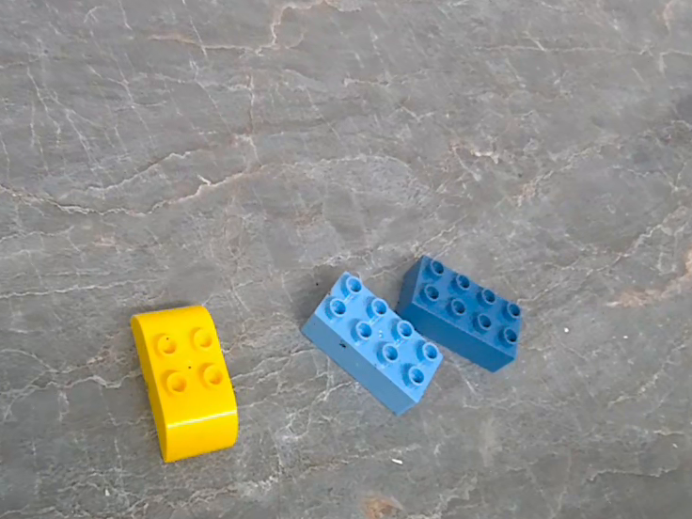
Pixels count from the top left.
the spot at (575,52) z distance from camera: 55.2 centimetres
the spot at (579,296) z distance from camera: 41.2 centimetres
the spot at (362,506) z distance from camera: 27.9 centimetres
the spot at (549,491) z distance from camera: 32.9 centimetres
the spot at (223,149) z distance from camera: 34.6 centimetres
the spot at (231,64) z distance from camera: 37.9 centimetres
